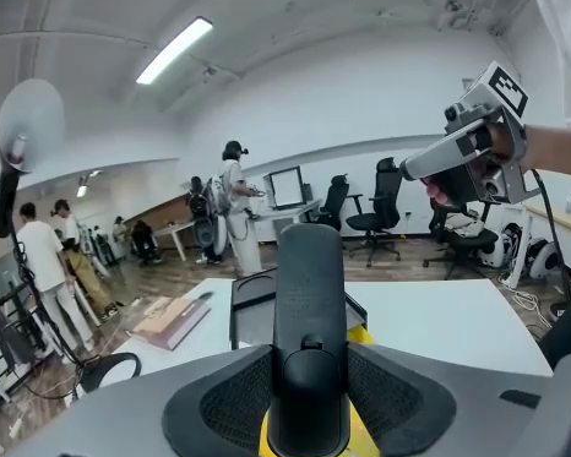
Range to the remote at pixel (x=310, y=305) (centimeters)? 9.7 centimeters
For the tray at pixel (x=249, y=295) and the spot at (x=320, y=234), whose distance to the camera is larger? the tray at pixel (x=249, y=295)
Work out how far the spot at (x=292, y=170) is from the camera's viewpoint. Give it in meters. 2.130 meters
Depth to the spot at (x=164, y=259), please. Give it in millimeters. 4268 millimeters
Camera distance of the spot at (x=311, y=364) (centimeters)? 7.9 centimeters
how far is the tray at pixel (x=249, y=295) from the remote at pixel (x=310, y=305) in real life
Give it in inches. 11.4 inches
